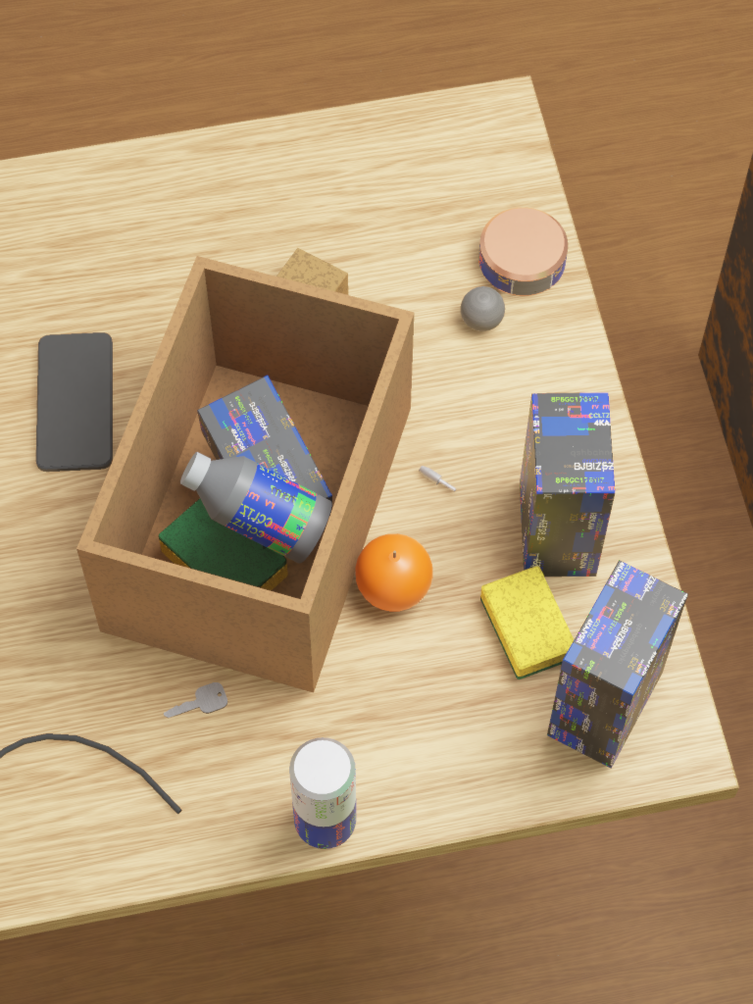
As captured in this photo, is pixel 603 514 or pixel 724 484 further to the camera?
pixel 724 484

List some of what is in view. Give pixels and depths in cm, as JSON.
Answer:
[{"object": "sponge", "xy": [220, 550], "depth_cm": 187.8}, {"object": "plug", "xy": [434, 477], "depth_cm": 194.2}]

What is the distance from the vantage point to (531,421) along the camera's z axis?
5.919ft

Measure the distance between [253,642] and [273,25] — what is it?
4.860ft

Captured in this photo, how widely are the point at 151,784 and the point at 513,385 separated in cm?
51.3

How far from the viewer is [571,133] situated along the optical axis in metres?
2.95

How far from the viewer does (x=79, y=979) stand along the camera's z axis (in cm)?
240.7

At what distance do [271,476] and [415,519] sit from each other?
215mm

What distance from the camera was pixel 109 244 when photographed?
2.07 m

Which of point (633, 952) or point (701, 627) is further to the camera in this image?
point (701, 627)

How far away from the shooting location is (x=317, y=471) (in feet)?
5.98

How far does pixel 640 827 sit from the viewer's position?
2.49m

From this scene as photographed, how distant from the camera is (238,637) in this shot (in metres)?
1.79

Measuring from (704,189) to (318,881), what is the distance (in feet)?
3.64

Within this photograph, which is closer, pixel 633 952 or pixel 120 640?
pixel 120 640

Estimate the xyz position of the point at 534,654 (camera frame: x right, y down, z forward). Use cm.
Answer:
(13.8, 13.3, 184.3)

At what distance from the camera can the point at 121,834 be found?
1.80 metres

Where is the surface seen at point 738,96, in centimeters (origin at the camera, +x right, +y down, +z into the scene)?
(51.2, -57.3, 298.0)
